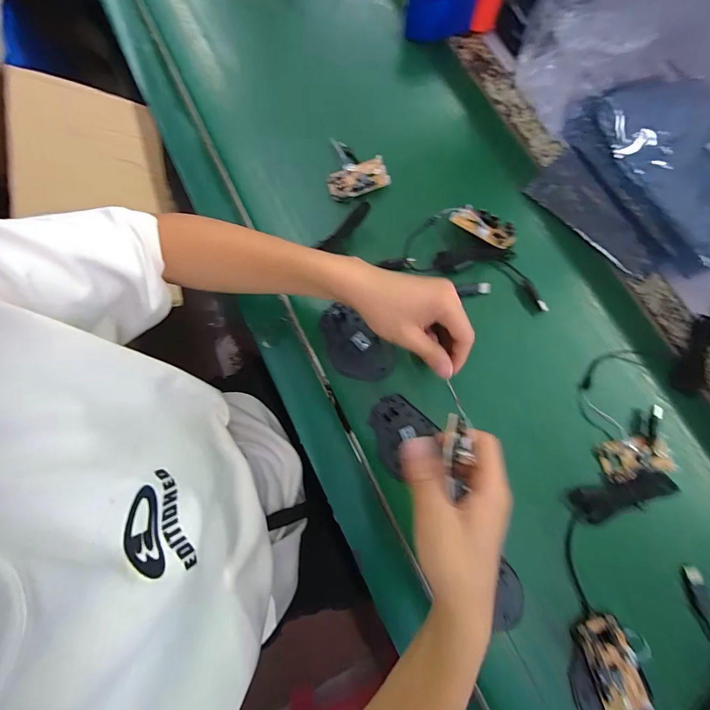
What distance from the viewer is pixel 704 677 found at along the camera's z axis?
14.71 inches

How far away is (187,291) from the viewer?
114.5cm

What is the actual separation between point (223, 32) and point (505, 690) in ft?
3.291

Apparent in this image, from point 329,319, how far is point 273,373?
0.321 feet

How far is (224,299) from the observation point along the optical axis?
1173mm

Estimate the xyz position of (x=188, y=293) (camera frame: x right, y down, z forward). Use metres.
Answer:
(-0.536, -0.198, 1.146)

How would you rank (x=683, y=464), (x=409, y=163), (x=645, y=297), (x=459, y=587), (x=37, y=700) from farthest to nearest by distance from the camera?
(x=409, y=163)
(x=645, y=297)
(x=683, y=464)
(x=459, y=587)
(x=37, y=700)

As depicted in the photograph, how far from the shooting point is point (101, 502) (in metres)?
0.224

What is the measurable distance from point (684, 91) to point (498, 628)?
0.740 m

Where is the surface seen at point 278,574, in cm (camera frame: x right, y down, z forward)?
(-10.1, 29.1, 47.2)

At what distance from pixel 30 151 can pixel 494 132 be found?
67.7 cm

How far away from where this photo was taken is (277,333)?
448 millimetres

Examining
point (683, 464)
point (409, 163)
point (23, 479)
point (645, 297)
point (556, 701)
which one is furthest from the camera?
point (409, 163)

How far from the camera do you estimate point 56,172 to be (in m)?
0.518

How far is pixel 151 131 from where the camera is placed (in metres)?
0.555

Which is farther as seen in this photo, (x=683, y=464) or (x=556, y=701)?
(x=683, y=464)

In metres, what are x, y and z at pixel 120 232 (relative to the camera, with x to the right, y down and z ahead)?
(-0.209, -0.109, 0.319)

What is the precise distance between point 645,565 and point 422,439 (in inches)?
13.88

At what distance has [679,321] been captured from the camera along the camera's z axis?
46.6 cm

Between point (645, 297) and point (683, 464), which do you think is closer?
point (683, 464)

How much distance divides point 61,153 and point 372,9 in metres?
0.530

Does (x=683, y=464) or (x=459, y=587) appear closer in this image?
(x=459, y=587)

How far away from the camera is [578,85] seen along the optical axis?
0.524 metres
